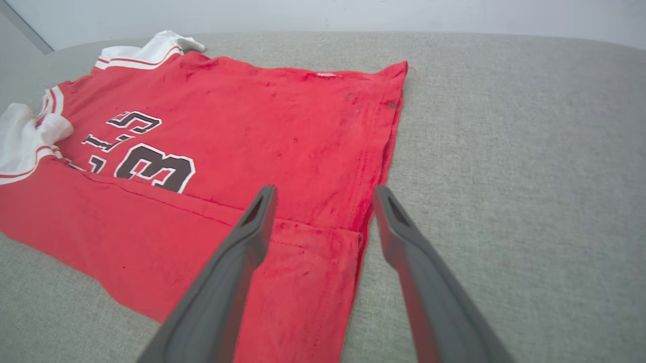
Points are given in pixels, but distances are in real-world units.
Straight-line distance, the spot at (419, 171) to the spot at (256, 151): 130 millimetres.
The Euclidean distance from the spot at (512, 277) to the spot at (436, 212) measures 53 millimetres.
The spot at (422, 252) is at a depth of 73 millimetres.
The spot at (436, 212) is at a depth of 159 millimetres.
